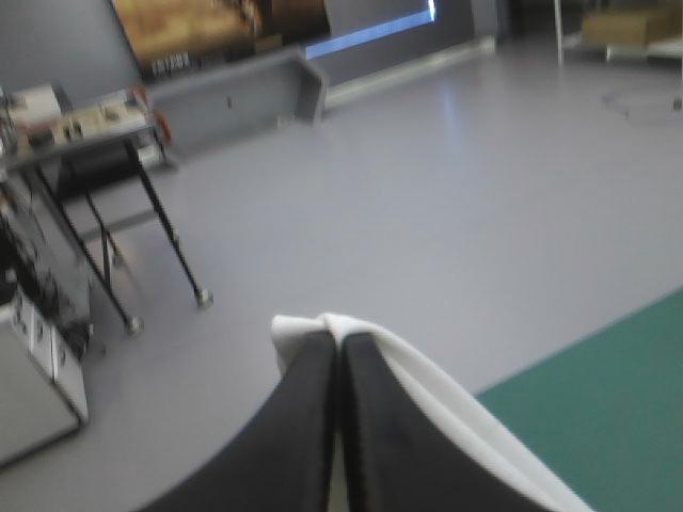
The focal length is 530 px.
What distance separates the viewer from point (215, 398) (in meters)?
1.894

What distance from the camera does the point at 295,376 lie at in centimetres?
9.4

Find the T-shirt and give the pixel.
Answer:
(427,389)

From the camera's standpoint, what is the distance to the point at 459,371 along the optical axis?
5.545 ft

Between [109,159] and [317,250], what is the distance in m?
1.040

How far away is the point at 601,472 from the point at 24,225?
2.435 metres

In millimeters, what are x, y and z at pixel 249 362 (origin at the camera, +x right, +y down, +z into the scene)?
(-336, 507, 2021)

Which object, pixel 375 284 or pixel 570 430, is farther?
pixel 375 284

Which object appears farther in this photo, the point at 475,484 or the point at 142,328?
the point at 142,328

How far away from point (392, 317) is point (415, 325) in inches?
4.30

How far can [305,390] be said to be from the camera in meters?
0.089

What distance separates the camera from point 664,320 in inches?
32.91

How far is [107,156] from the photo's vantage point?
2252 mm

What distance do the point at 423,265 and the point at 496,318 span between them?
48.7 centimetres

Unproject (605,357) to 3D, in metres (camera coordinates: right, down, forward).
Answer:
(0.399, 0.191, 0.793)

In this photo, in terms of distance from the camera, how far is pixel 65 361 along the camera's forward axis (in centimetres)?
212.2

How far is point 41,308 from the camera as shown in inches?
87.03

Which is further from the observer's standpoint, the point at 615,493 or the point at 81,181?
the point at 81,181
